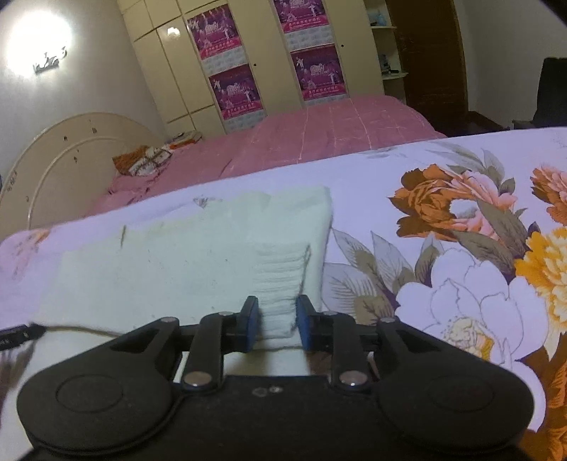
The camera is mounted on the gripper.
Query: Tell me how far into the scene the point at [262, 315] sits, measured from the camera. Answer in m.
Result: 0.148 m
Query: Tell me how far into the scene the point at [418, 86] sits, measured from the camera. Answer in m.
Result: 2.161 m
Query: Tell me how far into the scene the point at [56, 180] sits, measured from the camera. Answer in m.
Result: 1.090 m
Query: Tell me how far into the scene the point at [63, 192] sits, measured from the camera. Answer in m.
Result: 1.140 m
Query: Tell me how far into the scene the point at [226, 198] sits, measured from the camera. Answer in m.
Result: 0.309 m
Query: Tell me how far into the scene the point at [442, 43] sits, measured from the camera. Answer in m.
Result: 1.771 m
